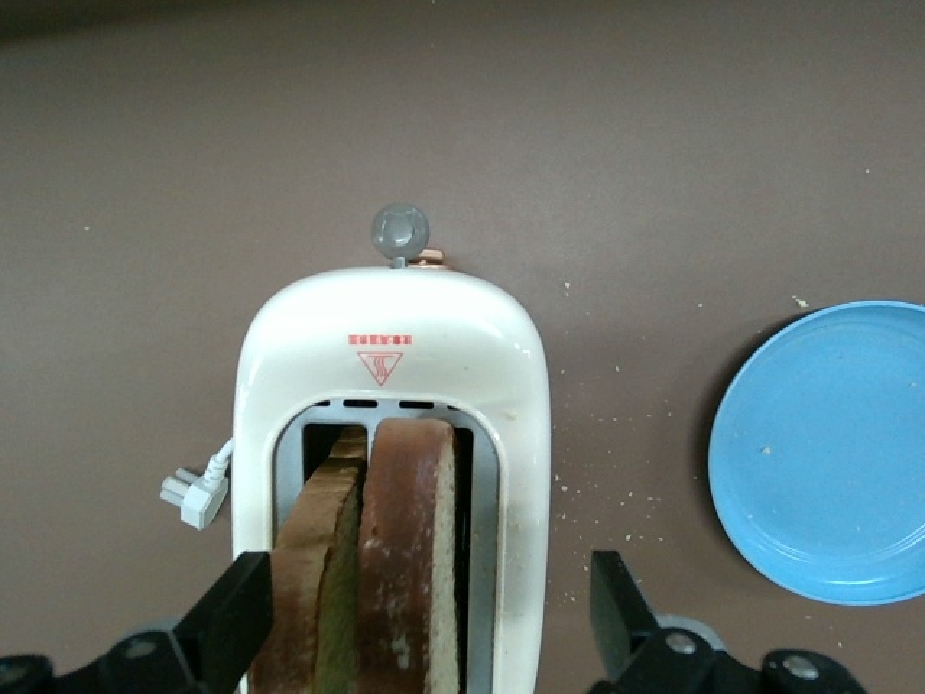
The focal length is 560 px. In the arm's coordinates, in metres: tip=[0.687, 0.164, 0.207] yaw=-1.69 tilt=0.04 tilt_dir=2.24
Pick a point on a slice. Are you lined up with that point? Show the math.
Slice: pixel (406, 632)
Where the gripper would land: (432, 564)
Error right in the picture ~ -0.003 m
Error up in the picture ~ 0.000 m
Picture right, in the arm's axes = (cos(yaw), sin(yaw)) = (cos(-1.69), sin(-1.69)) = (-0.119, -0.993)
Picture up, in the arm's axes = (-sin(yaw), cos(yaw)) = (0.993, -0.119)
Move = error right * picture right + error up * picture up = -0.003 * (-0.119, -0.993) + 0.000 * (0.993, -0.119) = (0.000, 0.003) m
New position = tip + move = (0.687, 0.164) + (0.000, 0.003) = (0.687, 0.167) m
Length of the move = sqrt(0.000**2 + 0.003**2) = 0.003 m
Lined up (within 0.02 m)? 0.003 < 0.02, so yes
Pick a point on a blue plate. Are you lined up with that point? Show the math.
Blue plate: pixel (817, 440)
Where the gripper would land: (432, 564)
Error right in the picture ~ 0.236 m
Error up in the picture ~ -0.024 m, after correcting for the viewing angle (in raw pixels, the point is above the landing spot)
Picture right, in the arm's axes = (cos(yaw), sin(yaw)) = (cos(-1.69), sin(-1.69)) = (-0.119, -0.993)
Picture up, in the arm's axes = (-sin(yaw), cos(yaw)) = (0.993, -0.119)
Move = error right * picture right + error up * picture up = 0.236 * (-0.119, -0.993) + (-0.024) * (0.993, -0.119) = (-0.052, -0.231) m
New position = tip + move = (0.687, 0.164) + (-0.052, -0.231) = (0.635, -0.067) m
Length of the move = sqrt((-0.052)**2 + (-0.231)**2) = 0.237 m
Lined up (within 0.02 m)? 0.237 >= 0.02, so no
